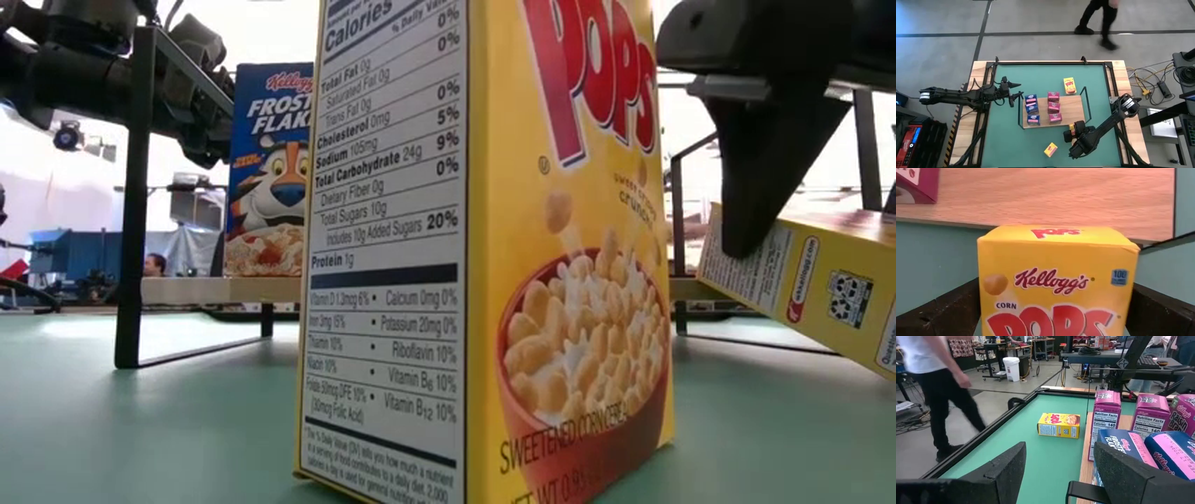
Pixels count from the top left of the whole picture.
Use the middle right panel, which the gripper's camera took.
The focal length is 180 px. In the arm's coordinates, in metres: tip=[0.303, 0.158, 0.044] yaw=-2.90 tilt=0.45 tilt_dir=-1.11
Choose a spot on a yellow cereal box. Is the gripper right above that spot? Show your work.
Yellow cereal box: at (1056, 294)
Spot straight below the gripper: (1054, 287)
Offset right in the image ≈ 0.002 m
Offset up in the image ≈ -0.001 m
Image right, in the arm's axes = (cos(yaw), sin(yaw)) = (cos(-2.90), sin(-2.90)) = (-0.971, -0.239)
Image up, in the arm's axes = (-sin(yaw), cos(yaw)) = (0.239, -0.971)
Move = offset right × image right + offset up × image up = 0.002 × (-0.971, -0.239) + (-0.001) × (0.239, -0.971) = (-0.002, 0.000) m
Goal = tip + move = (0.303, 0.158) + (-0.002, 0.000) = (0.301, 0.158) m
Distance to move = √((-0.002)² + 0.000²) = 0.002 m
Lined up (within 0.02 m)? 0.002 < 0.02, so yes
